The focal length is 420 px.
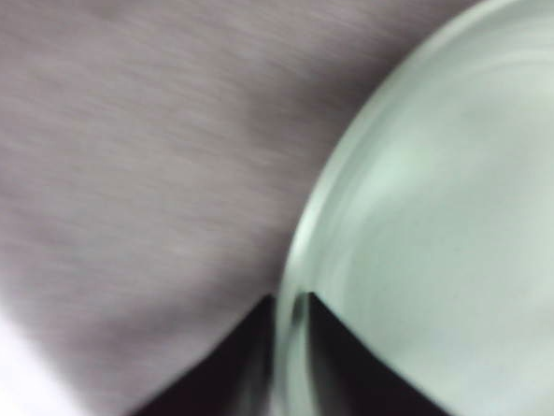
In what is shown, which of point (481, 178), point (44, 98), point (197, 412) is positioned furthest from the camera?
point (481, 178)

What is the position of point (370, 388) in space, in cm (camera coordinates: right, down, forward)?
(1.7, 3.2, 7.6)

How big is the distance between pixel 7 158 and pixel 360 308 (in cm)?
12.0

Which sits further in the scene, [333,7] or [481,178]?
[481,178]

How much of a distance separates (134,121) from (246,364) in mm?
82

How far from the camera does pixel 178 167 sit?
5.29 inches

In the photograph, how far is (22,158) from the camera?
12.8 centimetres

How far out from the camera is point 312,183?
0.460 feet

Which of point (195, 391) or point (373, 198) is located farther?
point (373, 198)

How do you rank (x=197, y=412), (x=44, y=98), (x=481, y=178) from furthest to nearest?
(x=481, y=178)
(x=44, y=98)
(x=197, y=412)

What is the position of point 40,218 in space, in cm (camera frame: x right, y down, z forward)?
(-7.3, 0.3, 13.3)

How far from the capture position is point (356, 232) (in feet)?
0.458

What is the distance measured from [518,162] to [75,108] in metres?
0.148

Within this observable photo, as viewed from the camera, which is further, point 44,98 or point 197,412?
point 44,98

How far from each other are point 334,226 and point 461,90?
0.062 metres

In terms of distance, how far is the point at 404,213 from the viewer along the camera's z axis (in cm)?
14.4

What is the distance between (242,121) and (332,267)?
55 mm

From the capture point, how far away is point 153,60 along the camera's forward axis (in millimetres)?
127

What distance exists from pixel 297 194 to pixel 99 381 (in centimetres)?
9.3

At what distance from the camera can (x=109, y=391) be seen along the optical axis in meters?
0.149

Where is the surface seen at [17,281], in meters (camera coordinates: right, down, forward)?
(-0.082, 0.023, 0.136)

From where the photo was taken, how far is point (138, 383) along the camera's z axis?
0.492ft

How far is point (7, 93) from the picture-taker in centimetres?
12.3
